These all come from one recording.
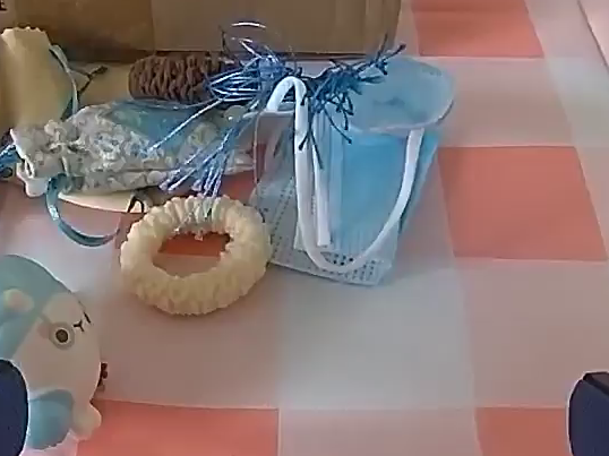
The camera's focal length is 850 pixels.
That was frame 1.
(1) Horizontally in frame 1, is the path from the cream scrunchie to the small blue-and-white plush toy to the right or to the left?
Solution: left
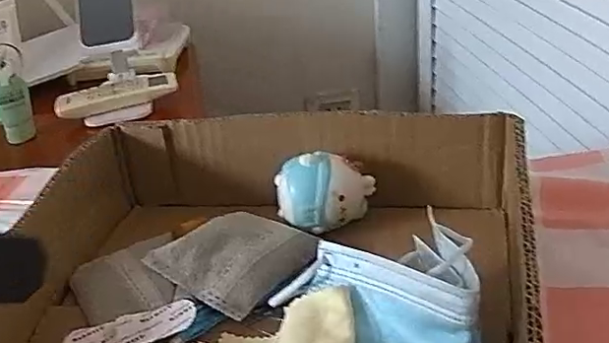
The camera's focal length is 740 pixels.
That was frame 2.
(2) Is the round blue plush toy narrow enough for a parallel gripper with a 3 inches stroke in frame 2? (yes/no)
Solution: yes
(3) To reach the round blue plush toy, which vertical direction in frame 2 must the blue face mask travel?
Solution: up
